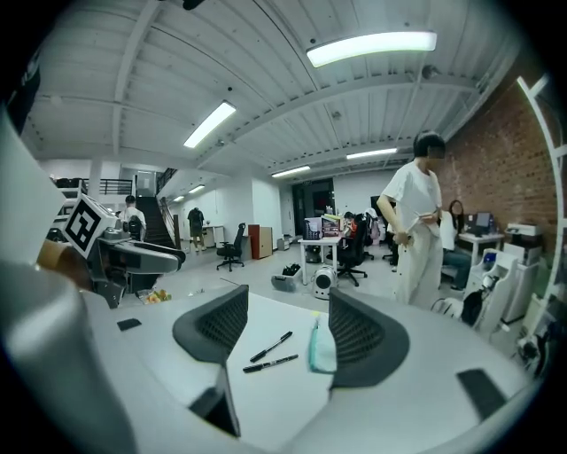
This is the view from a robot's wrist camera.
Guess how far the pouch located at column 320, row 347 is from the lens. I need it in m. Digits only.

0.284

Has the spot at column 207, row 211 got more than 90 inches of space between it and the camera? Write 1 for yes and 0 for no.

1

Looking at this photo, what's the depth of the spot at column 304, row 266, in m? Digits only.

2.047

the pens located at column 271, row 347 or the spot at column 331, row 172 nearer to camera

pens located at column 271, row 347

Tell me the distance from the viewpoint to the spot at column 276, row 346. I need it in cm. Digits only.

30.0

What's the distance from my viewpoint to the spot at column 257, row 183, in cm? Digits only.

396.0

